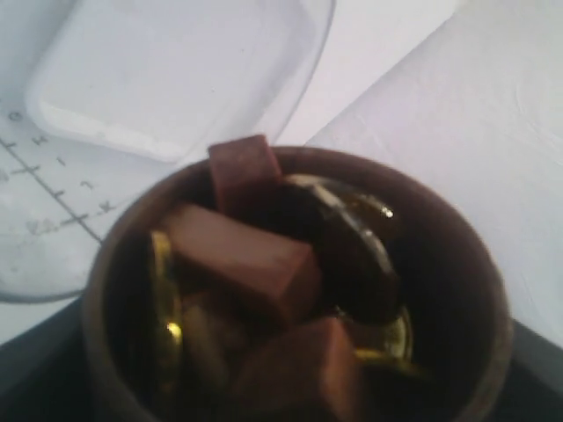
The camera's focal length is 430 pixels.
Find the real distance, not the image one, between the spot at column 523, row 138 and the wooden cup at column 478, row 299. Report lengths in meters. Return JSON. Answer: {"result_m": 0.74}
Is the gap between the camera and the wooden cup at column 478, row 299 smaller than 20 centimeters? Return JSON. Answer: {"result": true}
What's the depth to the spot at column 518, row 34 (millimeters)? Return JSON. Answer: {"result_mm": 787}
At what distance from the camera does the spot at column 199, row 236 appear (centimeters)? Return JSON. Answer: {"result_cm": 9}
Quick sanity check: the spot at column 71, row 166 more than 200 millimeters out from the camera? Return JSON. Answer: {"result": true}
